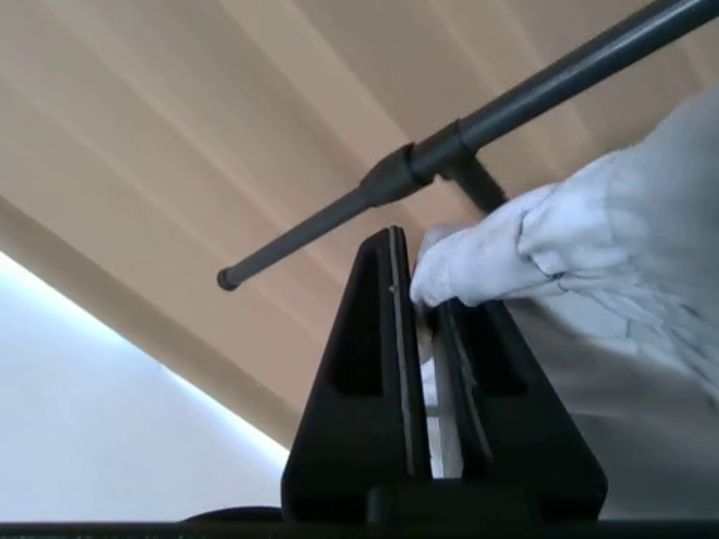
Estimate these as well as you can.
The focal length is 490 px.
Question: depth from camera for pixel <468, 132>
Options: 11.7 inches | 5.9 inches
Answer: 11.7 inches

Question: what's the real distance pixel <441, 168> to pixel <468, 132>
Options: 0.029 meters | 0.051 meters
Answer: 0.029 meters

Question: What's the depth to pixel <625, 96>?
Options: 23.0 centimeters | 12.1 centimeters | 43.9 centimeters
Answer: 43.9 centimeters

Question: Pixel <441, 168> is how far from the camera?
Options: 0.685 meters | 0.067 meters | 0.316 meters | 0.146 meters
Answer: 0.316 meters

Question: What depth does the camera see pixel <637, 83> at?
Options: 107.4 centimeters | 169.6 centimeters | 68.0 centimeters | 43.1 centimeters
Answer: 43.1 centimeters

